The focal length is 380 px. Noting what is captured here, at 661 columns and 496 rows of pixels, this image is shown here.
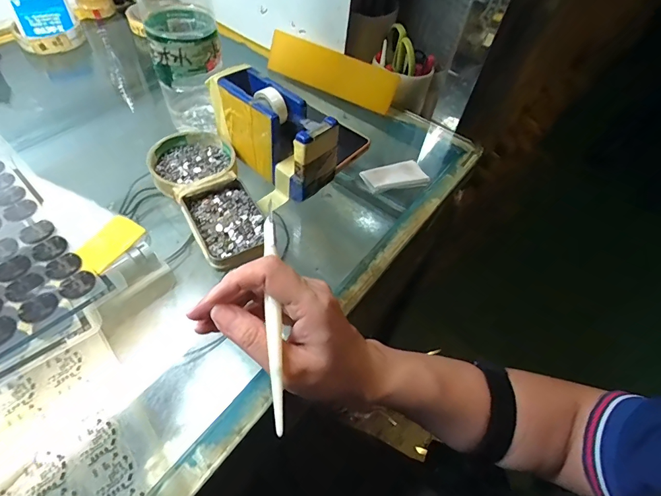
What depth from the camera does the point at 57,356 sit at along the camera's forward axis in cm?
26.8

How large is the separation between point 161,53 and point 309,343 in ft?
0.990

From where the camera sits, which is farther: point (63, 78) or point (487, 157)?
point (487, 157)

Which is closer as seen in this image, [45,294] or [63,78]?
[45,294]

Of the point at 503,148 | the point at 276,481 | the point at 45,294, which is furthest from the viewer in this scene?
the point at 503,148

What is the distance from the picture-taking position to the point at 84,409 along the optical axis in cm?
24.7

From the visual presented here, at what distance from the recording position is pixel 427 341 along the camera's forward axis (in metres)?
1.129

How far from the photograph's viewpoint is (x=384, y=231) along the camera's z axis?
0.606m

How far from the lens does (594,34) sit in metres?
0.388

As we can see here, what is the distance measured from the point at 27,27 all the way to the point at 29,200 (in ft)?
1.064

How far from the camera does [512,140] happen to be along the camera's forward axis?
86.3 centimetres

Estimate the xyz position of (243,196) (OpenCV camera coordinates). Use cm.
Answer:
(-8.4, -5.0, 36.8)

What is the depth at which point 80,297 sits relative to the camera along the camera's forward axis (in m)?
0.296

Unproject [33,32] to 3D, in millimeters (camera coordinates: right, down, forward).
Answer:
(-402, -292, 515)

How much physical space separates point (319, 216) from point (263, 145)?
303mm

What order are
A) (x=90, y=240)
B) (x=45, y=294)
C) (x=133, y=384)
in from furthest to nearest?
(x=90, y=240)
(x=45, y=294)
(x=133, y=384)

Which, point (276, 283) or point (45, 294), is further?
point (45, 294)

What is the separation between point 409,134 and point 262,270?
35.3 centimetres

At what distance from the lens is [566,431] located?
11.79 inches

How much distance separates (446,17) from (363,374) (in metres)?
0.438

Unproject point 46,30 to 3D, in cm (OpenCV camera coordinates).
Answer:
(-38.9, -29.9, 52.0)

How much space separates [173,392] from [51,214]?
8.39 inches

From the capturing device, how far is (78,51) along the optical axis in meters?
0.566
